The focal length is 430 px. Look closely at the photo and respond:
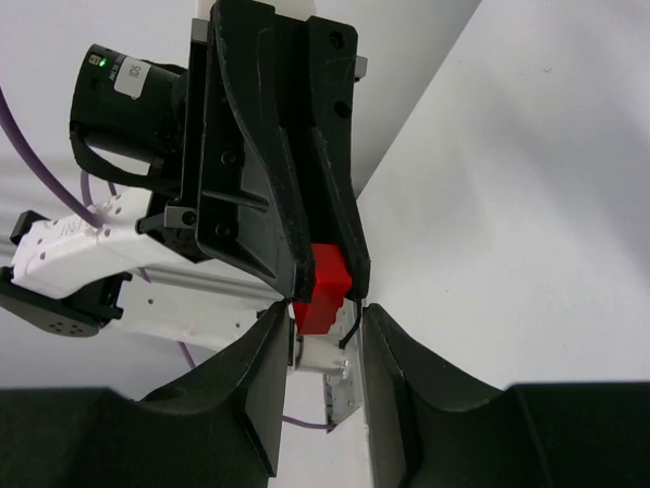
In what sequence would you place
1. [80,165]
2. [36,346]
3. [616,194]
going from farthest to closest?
[36,346]
[616,194]
[80,165]

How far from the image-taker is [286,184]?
0.457 feet

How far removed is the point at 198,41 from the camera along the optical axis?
0.180 meters

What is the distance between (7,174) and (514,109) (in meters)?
0.855

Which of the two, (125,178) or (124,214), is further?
(124,214)

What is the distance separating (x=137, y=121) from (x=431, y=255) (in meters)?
0.373

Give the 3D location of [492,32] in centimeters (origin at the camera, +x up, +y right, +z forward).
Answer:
(24.7, 19.6, 49.4)

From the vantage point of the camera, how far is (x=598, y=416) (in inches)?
1.25

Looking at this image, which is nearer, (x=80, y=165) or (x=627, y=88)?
(x=80, y=165)

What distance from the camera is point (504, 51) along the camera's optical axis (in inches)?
18.27

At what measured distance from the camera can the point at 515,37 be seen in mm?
453

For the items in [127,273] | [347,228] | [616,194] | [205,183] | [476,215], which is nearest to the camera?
[347,228]

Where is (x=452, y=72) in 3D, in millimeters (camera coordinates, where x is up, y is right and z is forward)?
(226, 168, 561)

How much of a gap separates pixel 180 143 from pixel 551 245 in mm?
298

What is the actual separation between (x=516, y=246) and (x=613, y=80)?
0.502 ft

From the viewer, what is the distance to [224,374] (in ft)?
0.277

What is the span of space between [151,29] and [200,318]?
409 mm

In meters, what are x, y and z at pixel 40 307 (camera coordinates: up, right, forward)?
(-0.062, -0.275, 0.416)

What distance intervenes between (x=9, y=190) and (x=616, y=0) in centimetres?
96.4

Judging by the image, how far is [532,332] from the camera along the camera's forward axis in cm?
35.2

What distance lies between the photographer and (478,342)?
1.339 ft

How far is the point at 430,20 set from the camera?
0.614 metres

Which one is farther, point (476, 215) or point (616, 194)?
point (476, 215)
